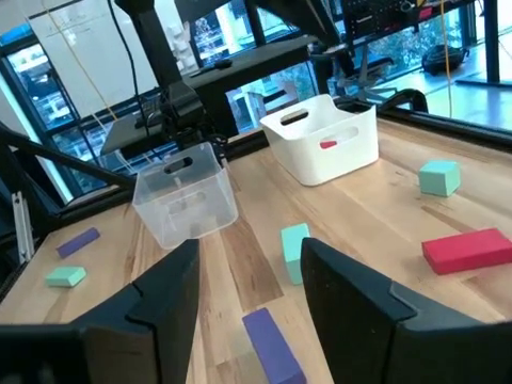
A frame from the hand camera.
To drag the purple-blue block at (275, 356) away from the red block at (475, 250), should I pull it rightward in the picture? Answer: no
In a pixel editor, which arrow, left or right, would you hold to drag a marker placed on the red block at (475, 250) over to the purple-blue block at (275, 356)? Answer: left
